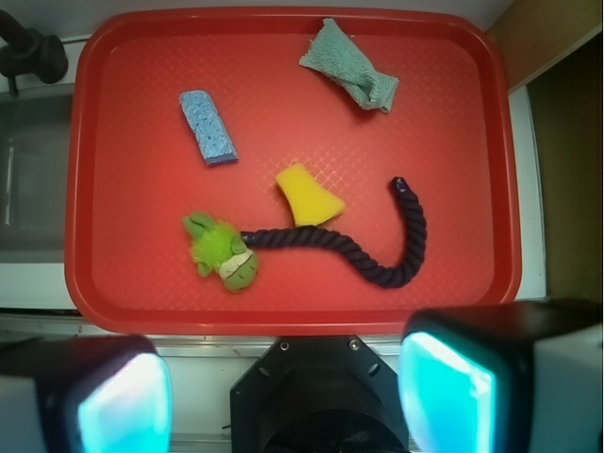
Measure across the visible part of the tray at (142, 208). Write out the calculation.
True span ≈ 39.4 cm
Edges: (69, 171), (514, 171)
Span in pixels = 514 − 69 = 445 px
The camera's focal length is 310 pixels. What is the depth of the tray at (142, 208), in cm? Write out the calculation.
Distance = focal length × true span ÷ span in pixels = 310 × 39.4 ÷ 445 = 27.4 cm
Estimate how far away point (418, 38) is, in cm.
29.1
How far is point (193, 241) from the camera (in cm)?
24.7
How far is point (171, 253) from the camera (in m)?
0.264
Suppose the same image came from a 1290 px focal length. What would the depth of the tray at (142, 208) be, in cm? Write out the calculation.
Distance = focal length × true span ÷ span in pixels = 1290 × 39.4 ÷ 445 = 114.2 cm
